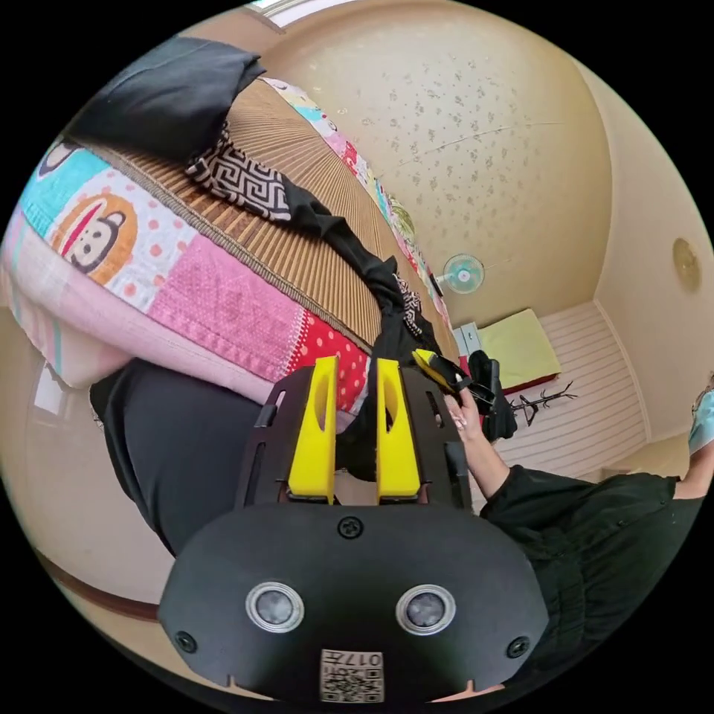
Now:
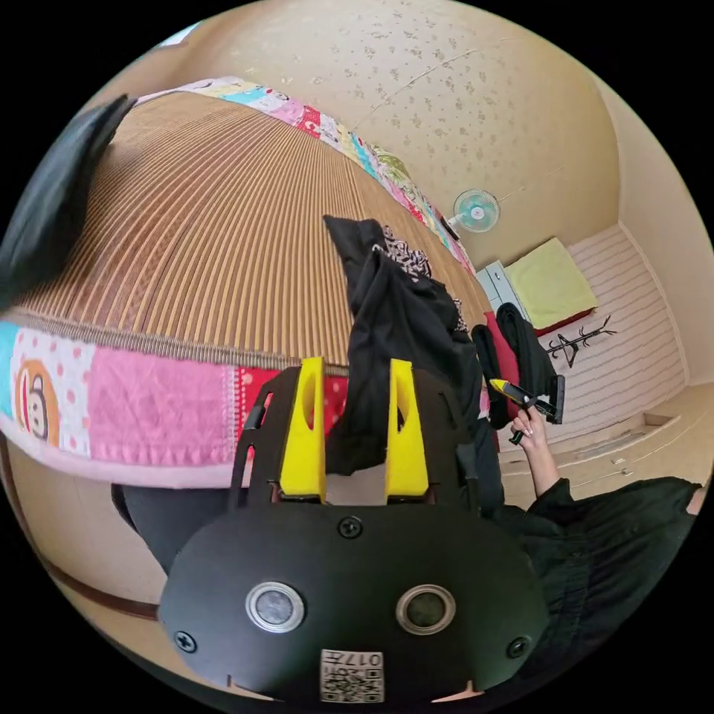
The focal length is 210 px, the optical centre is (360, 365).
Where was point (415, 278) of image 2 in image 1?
[413, 310]
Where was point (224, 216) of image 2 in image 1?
hidden
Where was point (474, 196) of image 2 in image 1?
[464, 261]
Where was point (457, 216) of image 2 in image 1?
[445, 276]
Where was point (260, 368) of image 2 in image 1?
[320, 318]
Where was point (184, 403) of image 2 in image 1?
[263, 314]
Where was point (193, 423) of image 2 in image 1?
[264, 333]
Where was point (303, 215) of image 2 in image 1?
hidden
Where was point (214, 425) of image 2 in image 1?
[279, 344]
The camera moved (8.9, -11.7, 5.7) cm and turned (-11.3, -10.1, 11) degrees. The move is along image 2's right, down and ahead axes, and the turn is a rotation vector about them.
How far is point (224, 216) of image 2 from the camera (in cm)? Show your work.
Same point in image 1: hidden, so can't triangulate
Depth by eye ≈ 24.0 cm
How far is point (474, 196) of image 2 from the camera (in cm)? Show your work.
Same point in image 1: (464, 261)
Lens distortion: too large to triangulate
Depth by eye ≈ 146.2 cm
